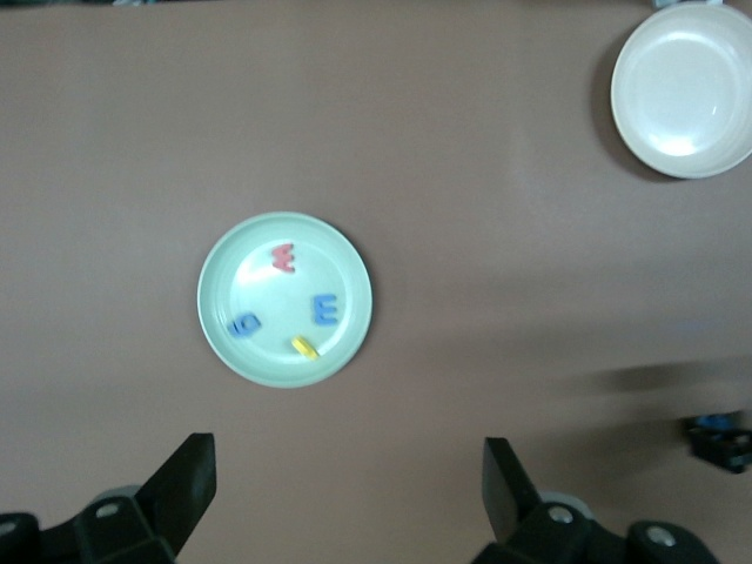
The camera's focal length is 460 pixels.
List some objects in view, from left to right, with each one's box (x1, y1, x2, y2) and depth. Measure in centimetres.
1. mint green plate: [197, 213, 372, 388]; 54.1 cm
2. blue letter: [228, 314, 261, 337]; 54.0 cm
3. blue letter: [313, 294, 337, 325]; 54.1 cm
4. white bowl: [611, 2, 752, 179]; 53.7 cm

